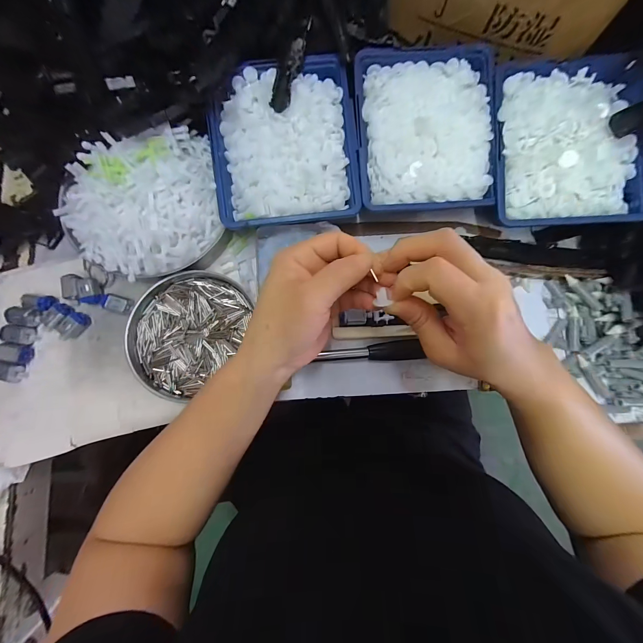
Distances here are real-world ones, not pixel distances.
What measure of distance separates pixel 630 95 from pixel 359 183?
288 millimetres

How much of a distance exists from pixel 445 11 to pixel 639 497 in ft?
1.55

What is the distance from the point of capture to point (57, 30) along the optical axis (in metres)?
0.27

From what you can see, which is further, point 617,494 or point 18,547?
point 18,547

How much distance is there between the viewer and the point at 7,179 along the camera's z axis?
13.70 inches

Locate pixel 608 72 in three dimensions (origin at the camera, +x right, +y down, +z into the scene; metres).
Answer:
(0.288, -0.250, 0.296)

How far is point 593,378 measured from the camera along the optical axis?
0.31 meters

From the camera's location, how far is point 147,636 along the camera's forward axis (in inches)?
9.30

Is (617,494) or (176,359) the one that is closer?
(617,494)

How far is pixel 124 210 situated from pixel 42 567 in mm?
415

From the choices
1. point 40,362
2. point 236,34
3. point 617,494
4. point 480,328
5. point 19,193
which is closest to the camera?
point 480,328

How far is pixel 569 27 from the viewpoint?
0.29 metres

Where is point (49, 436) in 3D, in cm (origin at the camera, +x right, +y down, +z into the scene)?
(-28.2, 11.9, 30.5)

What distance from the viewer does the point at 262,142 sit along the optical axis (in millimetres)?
295

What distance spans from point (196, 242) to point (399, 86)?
0.865 feet

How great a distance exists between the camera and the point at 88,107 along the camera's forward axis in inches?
11.27

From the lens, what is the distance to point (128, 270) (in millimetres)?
299

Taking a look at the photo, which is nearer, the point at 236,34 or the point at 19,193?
the point at 236,34

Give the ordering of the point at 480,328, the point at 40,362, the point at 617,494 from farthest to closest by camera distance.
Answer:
1. the point at 40,362
2. the point at 617,494
3. the point at 480,328

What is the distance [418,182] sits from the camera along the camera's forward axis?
0.30m

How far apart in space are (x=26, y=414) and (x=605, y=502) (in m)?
0.53

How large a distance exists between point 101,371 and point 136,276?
11.1 cm

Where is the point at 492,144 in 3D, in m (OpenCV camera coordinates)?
(0.175, -0.181, 0.302)
